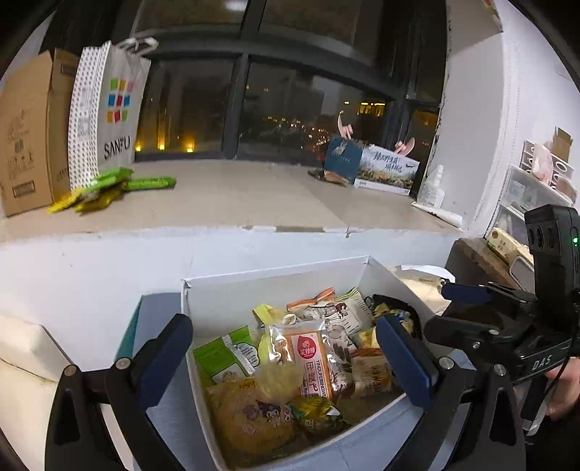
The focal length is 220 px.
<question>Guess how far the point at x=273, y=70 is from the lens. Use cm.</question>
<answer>63.1 centimeters</answer>
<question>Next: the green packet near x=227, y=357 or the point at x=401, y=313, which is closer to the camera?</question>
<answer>the green packet near x=227, y=357</answer>
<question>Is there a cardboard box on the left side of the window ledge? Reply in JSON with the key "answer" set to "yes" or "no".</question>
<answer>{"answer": "yes"}</answer>
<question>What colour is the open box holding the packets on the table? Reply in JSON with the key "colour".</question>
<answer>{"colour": "white"}</answer>
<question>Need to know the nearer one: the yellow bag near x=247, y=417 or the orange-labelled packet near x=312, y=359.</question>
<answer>the yellow bag</answer>
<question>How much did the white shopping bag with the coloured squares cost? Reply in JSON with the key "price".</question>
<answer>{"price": "can't tell from the photo"}</answer>
